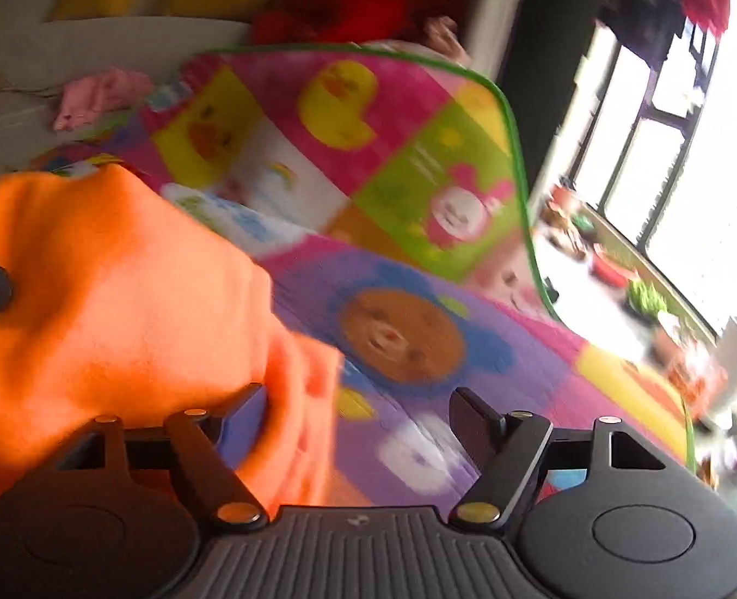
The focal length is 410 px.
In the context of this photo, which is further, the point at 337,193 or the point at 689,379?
the point at 689,379

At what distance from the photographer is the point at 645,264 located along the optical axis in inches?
84.42

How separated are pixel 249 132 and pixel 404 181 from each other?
0.256 metres

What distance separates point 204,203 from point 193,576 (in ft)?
1.132

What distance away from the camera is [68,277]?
3.53 inches

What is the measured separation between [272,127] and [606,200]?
316.5cm

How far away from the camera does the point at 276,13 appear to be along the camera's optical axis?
94.1 centimetres

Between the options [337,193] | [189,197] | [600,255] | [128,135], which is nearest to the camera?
[189,197]

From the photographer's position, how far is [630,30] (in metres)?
1.557

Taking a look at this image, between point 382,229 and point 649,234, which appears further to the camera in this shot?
point 649,234

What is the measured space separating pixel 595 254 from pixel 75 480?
106.16 inches

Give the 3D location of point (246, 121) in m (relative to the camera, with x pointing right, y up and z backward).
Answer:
(-0.191, 0.282, -0.579)

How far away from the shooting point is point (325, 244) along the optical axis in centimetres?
33.3

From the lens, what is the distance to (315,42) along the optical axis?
2.730 feet

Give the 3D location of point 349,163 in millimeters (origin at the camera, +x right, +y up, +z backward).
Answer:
(-26, 185, -533)

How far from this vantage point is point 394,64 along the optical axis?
1.564 ft

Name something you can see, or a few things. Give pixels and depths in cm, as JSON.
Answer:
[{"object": "colourful play mat", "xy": [408, 175], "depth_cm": 53.2}, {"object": "red cloth", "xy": [343, 12], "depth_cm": 82.4}, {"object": "pink cloth", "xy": [92, 99], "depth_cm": 72.8}, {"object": "garment", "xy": [81, 311], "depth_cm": 8.9}]

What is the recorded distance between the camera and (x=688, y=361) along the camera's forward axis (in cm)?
115.2
